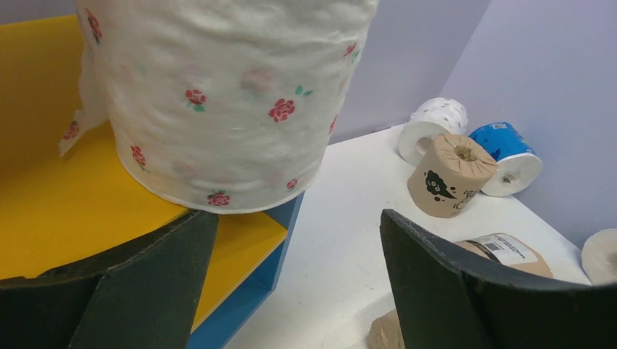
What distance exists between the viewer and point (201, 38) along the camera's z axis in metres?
0.08

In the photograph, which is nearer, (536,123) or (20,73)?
(20,73)

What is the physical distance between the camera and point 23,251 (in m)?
0.11

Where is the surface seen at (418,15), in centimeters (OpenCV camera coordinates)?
(18.8, -27.5, 52.8)

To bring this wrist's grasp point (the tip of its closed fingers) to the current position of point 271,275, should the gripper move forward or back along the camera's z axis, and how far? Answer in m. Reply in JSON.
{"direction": "forward", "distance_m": 0.221}

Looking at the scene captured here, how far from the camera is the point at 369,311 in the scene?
1.341 feet

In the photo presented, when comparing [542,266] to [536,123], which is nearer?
[542,266]

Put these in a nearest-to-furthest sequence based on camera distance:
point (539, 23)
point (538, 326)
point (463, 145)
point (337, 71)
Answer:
point (538, 326) → point (337, 71) → point (463, 145) → point (539, 23)

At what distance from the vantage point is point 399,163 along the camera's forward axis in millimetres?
638

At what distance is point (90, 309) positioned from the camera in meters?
0.07

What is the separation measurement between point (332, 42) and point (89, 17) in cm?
7.4

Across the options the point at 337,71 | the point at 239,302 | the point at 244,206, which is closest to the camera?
the point at 337,71

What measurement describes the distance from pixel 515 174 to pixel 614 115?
16.8 cm

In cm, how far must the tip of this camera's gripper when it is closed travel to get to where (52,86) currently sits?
14.8

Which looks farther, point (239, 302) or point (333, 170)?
point (333, 170)

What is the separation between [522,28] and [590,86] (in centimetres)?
16.0

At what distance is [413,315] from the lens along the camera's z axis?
0.338 ft

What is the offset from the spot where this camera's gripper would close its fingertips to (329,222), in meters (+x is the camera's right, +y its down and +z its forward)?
(0.041, 0.052, 0.351)

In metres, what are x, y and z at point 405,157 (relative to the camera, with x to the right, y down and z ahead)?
(0.203, -0.043, 0.646)

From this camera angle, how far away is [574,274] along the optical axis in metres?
0.52

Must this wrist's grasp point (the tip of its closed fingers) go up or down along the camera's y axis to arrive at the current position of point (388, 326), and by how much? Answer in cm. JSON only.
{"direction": "down", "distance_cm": 13.8}

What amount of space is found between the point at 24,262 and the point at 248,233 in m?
0.19

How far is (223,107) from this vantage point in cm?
10.0

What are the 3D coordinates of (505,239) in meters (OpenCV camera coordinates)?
(0.267, 0.082, 0.419)

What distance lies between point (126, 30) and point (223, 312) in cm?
34.1

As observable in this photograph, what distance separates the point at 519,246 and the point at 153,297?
45.6 cm

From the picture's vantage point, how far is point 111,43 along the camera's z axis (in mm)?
95
